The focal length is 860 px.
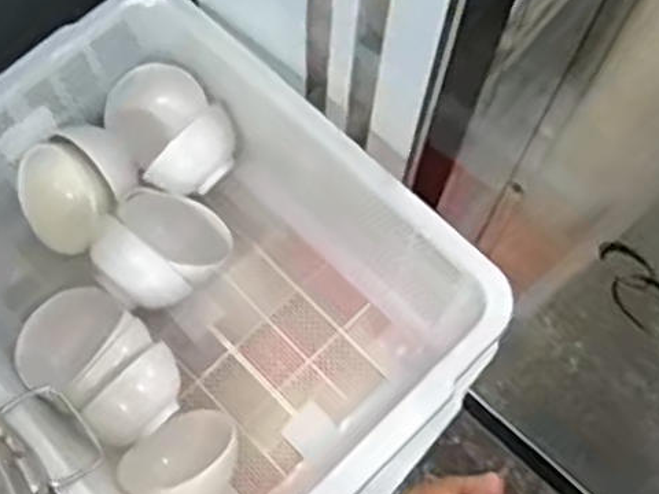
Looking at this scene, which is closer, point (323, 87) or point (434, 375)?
point (434, 375)

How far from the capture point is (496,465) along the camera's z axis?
152.8 centimetres

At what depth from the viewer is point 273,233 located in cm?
97.5

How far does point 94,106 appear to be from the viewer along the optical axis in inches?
37.96

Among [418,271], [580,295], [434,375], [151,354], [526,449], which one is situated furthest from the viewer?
[580,295]

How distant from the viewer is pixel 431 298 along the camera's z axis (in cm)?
93.2

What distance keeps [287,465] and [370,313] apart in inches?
7.46

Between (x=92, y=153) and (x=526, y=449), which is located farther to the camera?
(x=526, y=449)

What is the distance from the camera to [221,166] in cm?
96.7

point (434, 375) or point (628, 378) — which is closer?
point (434, 375)

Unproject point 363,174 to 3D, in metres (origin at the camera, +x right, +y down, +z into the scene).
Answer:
(0.032, -0.070, 0.849)

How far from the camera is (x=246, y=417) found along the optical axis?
907mm

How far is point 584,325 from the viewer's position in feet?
5.24

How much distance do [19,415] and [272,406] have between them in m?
0.27

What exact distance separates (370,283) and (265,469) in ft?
0.77

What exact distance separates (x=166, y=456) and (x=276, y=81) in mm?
399

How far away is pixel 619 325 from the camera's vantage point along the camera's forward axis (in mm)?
1582

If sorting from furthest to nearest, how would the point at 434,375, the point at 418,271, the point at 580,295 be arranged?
the point at 580,295, the point at 418,271, the point at 434,375

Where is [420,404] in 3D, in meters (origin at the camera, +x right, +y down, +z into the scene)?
(0.082, 0.142, 0.774)

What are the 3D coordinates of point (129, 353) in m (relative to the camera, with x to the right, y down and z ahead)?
(-0.204, 0.109, 0.865)

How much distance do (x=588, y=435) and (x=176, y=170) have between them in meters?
1.07

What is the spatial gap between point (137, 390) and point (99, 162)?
0.823ft

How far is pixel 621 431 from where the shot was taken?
1.63 metres
